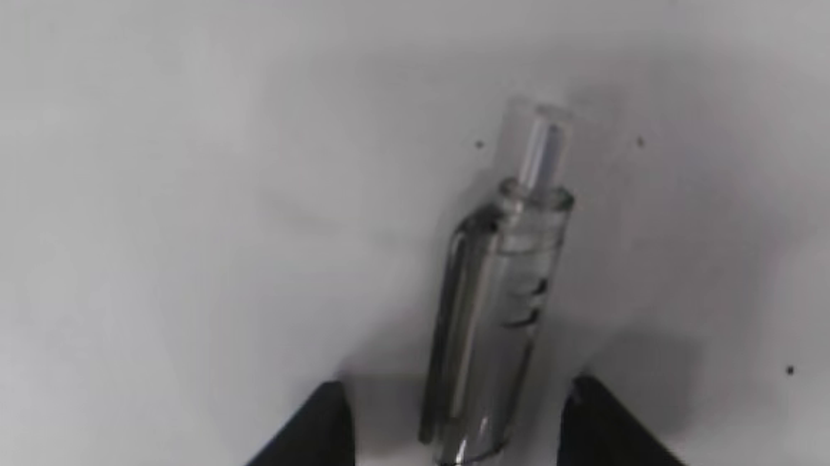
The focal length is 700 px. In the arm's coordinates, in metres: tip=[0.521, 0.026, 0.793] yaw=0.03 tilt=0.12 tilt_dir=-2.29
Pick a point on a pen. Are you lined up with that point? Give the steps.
Pen: pixel (492, 366)
Spot straight below the gripper: (453, 401)
Error right in the image ~ 0.006 m
Error up in the image ~ 0.016 m
Image right, in the arm's axes = (cos(yaw), sin(yaw)) = (cos(0.03), sin(0.03)) = (1.000, 0.030)
Image up, in the arm's axes = (-sin(yaw), cos(yaw)) = (-0.030, 1.000)
Move = error right * image right + error up * image up = 0.006 * (1.000, 0.030) + 0.016 * (-0.030, 1.000) = (0.006, 0.016) m
Target = tip + move = (0.521, 0.026) + (0.006, 0.016) = (0.527, 0.042) m
Length of the move = sqrt(0.006**2 + 0.016**2) = 0.017 m
Lined up (within 0.02 m)? 0.017 < 0.02, so yes
